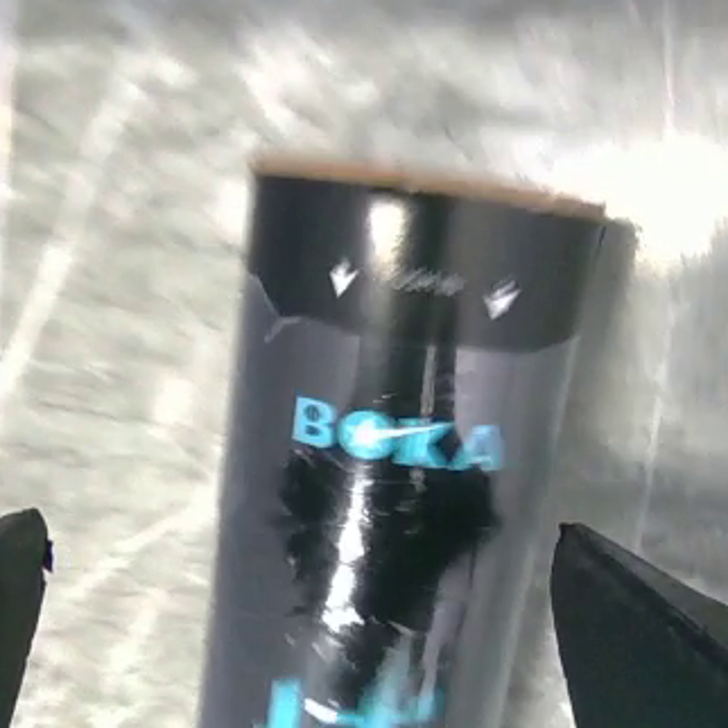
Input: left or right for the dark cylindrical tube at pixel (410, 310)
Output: It's right for the dark cylindrical tube at pixel (410, 310).
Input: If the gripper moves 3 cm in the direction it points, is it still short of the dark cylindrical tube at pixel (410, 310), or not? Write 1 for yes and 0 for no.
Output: 0
